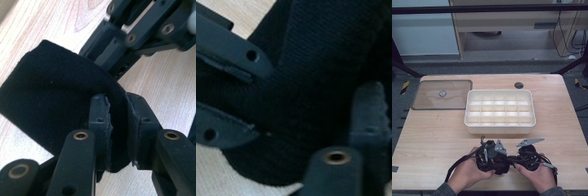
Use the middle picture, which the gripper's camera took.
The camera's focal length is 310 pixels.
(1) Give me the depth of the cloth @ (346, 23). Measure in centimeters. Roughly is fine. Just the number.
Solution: 8
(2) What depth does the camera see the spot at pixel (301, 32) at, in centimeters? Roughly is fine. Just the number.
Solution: 8
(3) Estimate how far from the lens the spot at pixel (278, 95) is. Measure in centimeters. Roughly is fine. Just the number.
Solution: 9
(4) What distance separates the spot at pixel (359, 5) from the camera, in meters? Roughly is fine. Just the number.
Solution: 0.08
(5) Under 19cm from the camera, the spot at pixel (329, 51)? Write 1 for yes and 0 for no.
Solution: 1
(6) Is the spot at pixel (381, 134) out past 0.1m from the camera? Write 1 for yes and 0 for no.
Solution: 0
